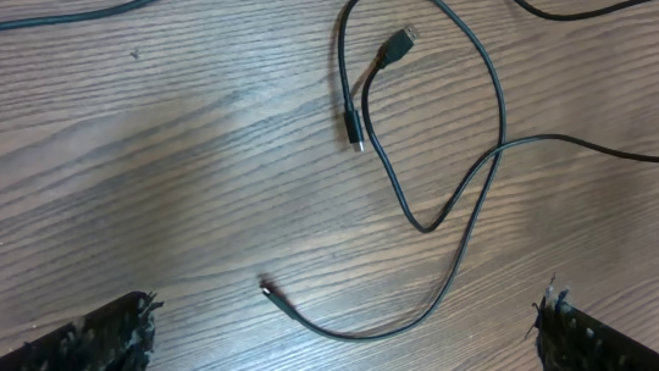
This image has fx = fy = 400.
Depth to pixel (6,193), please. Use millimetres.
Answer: 258 millimetres
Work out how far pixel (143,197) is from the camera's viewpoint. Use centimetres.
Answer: 27.9 centimetres
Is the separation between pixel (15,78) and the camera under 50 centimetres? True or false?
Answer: true
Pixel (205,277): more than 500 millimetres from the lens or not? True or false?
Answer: false
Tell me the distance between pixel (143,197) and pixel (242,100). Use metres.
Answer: 0.095 metres
